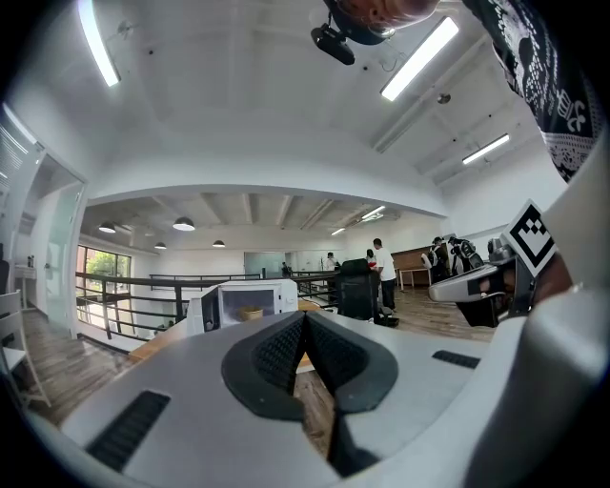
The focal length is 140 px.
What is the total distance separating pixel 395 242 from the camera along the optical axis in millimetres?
5008

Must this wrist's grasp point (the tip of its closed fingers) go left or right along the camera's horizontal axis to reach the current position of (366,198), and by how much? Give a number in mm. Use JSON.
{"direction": "right", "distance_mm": 1044}

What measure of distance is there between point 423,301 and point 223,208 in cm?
676.5

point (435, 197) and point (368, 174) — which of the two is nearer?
point (368, 174)

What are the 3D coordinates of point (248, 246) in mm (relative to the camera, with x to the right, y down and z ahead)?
(-2206, 208, 5428)

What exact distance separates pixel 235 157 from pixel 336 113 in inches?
75.87

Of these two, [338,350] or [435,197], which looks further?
[435,197]

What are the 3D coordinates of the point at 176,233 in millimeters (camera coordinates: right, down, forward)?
(-5007, -280, 4543)

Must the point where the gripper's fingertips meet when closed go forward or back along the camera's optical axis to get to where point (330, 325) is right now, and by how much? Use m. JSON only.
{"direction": "back", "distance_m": 0.025}

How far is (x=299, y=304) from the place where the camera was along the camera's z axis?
124.0 cm

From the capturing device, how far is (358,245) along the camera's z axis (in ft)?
18.356

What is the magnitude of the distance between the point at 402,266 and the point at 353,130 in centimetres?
468.8

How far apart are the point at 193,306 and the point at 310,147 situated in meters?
2.519

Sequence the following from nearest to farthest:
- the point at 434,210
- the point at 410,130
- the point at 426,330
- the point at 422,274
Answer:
the point at 426,330, the point at 410,130, the point at 434,210, the point at 422,274

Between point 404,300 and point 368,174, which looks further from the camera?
point 404,300

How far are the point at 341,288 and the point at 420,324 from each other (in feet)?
5.721

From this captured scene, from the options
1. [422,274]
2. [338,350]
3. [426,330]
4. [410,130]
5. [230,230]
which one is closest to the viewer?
[338,350]

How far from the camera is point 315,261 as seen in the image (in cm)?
589.9

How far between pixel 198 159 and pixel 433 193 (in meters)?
5.311

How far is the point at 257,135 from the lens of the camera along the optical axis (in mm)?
1867

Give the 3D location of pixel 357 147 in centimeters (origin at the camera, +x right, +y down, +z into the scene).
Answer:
(106.5, -187.1, 245.9)

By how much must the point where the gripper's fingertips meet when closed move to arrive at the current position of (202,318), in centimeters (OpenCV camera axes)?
(-30.2, 17.2, 22.3)

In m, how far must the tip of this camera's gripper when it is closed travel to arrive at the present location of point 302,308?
1.121

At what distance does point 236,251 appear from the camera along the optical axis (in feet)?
17.215

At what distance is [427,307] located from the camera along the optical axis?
2.387 meters

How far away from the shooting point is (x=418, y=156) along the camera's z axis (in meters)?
2.731

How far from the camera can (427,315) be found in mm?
2051
